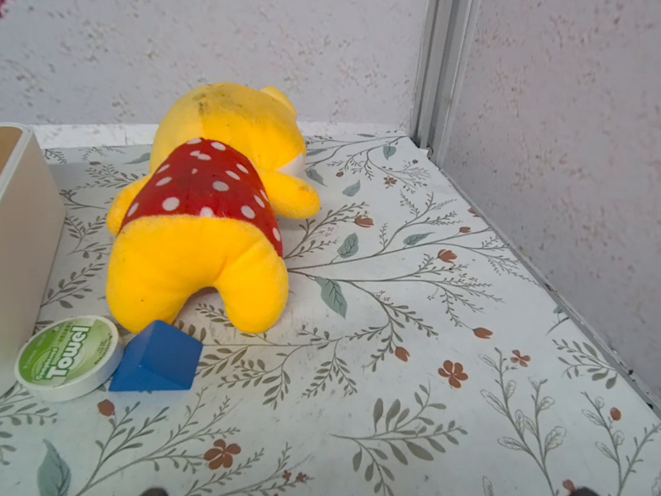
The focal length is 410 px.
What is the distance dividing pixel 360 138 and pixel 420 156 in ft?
0.247

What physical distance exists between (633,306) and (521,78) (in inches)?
8.34

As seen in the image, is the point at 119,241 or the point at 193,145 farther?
the point at 193,145

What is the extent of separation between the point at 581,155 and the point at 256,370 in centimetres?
29.4

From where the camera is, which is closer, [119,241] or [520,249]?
[119,241]

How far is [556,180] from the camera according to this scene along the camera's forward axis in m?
0.344

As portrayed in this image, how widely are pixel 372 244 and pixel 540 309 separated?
0.135 metres

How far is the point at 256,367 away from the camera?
0.234 meters

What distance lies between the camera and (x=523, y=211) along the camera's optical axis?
1.268 ft

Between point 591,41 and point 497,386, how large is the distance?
25.2 centimetres

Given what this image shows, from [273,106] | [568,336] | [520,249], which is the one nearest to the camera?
[568,336]

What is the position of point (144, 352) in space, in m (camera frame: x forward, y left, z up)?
(0.220, 0.096, -0.052)

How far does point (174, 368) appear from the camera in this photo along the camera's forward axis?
0.222m

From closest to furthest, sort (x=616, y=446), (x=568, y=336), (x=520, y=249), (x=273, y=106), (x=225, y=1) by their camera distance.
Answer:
(x=616, y=446) → (x=568, y=336) → (x=273, y=106) → (x=520, y=249) → (x=225, y=1)

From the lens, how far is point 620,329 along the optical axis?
0.974 feet

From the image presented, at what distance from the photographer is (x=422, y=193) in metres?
0.394

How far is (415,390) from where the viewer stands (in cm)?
22.4

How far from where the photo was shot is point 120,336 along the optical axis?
0.232 metres

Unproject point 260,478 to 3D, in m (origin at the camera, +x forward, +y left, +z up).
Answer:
(0.184, 0.032, -0.100)

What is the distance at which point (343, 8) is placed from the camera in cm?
46.4

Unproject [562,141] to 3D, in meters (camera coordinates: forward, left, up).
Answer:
(0.333, -0.198, 0.084)

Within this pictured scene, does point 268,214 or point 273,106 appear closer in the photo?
point 268,214
